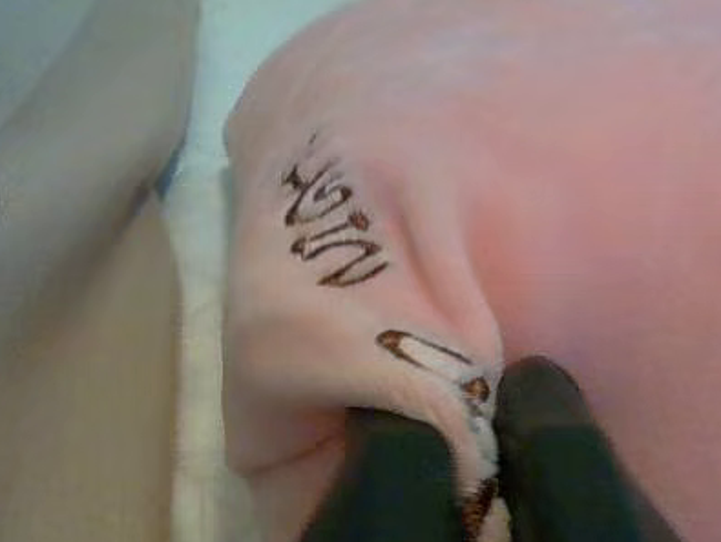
Say the depth of the spot at column 528, row 473. [centimeters] Round it. Spell it out.
seven centimetres

What distance is the spot at column 510, row 285 from the camera at? [centimeters] Round it. Spell it out.
ten centimetres

Camera distance of the spot at column 373, row 254? [centimeters] Round it. Spell it out.
ten centimetres

Depth reading at the spot at column 656, row 329? [centimeters] Round it. Spell it out.
ten centimetres

